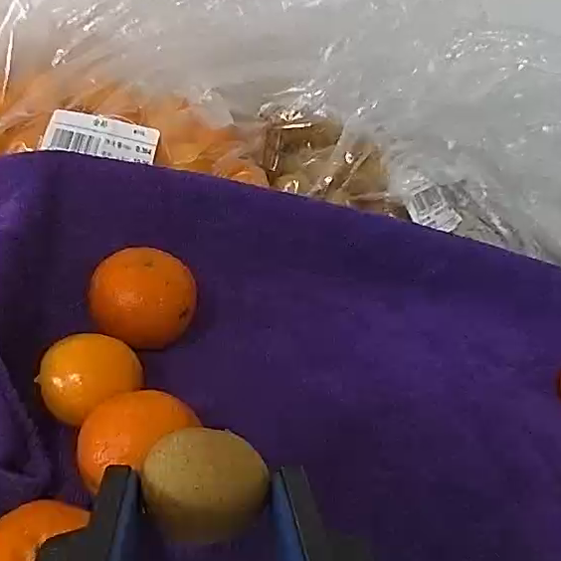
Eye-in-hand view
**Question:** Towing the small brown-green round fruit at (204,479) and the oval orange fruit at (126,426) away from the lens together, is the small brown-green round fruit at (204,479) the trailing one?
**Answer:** yes

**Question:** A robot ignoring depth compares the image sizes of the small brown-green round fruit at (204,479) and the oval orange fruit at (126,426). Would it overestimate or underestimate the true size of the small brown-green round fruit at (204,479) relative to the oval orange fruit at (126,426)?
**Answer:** overestimate

